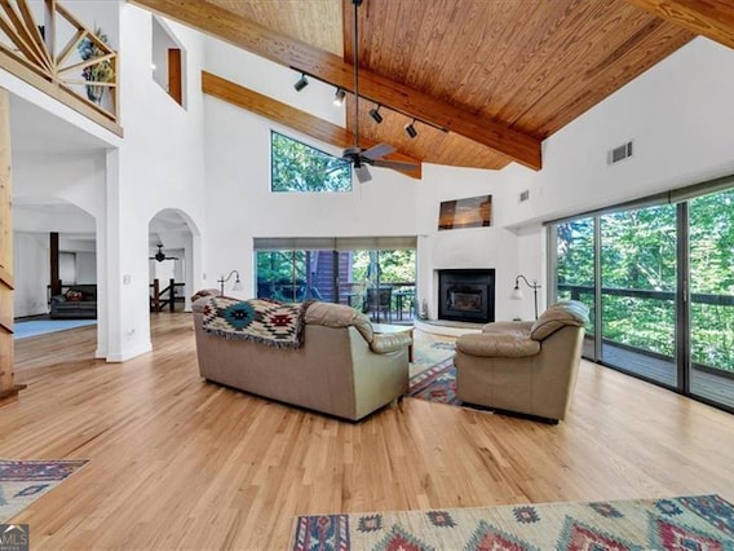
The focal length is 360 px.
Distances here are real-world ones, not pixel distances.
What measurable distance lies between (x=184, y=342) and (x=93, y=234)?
620 cm

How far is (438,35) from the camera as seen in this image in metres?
3.48

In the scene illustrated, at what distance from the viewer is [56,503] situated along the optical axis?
1.78 metres

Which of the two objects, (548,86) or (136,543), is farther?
(548,86)

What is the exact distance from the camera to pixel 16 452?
2.29 metres

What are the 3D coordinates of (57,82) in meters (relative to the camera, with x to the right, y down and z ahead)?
(-3.17, -1.97, 3.59)

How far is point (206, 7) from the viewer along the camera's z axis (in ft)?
15.0

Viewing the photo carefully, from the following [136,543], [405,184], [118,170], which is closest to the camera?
[136,543]

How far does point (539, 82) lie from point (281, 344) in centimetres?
371

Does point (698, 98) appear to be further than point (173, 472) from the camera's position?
Yes

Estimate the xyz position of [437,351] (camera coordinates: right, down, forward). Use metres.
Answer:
(1.04, 1.12, 5.29)

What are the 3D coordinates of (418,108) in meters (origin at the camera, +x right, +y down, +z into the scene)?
(0.66, -2.18, 4.65)

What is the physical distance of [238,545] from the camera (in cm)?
153

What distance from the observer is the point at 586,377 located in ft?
13.2

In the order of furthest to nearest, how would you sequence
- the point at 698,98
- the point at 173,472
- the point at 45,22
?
the point at 45,22, the point at 698,98, the point at 173,472

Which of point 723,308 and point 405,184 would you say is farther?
point 405,184

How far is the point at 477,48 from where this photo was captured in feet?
11.5

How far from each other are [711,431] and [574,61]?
3276 millimetres

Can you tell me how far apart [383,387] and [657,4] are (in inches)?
128

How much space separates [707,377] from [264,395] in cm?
412

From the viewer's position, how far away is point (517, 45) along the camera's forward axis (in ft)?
10.9

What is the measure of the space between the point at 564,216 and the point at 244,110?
6.70 m

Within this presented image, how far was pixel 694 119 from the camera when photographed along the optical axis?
2811 millimetres
